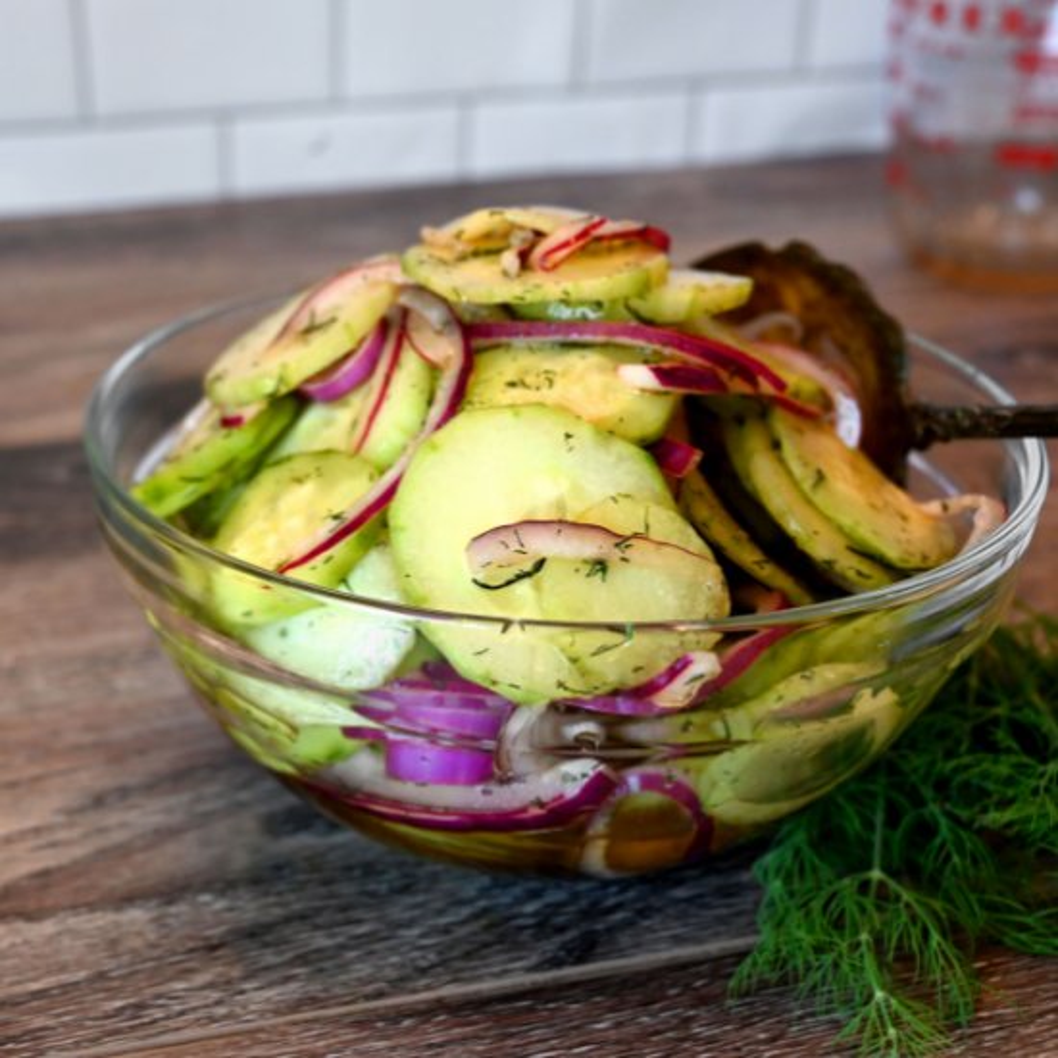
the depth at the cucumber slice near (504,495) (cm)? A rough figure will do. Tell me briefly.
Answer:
That's 43 centimeters.
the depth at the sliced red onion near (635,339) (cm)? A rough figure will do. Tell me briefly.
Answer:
That's 46 centimeters.
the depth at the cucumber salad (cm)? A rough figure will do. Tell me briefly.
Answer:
That's 42 centimeters.
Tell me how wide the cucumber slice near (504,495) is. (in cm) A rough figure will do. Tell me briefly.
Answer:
Around 5 centimeters across.
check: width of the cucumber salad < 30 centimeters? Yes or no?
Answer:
Yes.
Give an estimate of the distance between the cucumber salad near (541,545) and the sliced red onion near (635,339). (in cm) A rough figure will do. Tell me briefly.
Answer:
About 6 centimeters apart.
